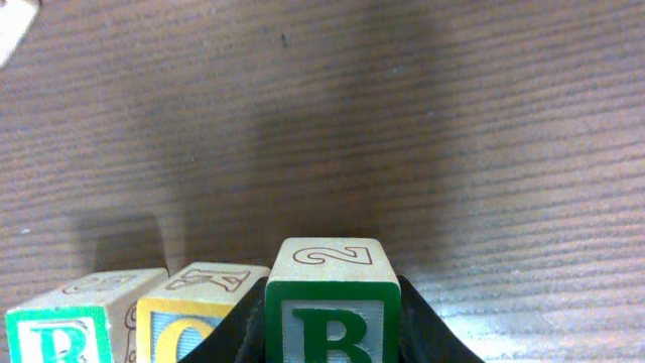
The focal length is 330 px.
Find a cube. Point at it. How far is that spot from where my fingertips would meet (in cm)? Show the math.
Where the fingertips would meet: at (321, 297), depth ≈ 9.5 cm
Cube: at (333, 308), depth ≈ 7.1 cm
Ahead = object depth - fingertip depth = 7.1 - 9.5 = -2.4 cm
Right of the fingertips ≈ 0.3 cm
Down from the fingertips ≈ -0.6 cm
Straight-line distance = √(ahead² + right² + down²) = √((-2.4)² + 0.3² + (-0.6)²) = 2.5 cm
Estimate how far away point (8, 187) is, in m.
0.119
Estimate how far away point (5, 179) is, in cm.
11.9
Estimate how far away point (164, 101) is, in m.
0.112
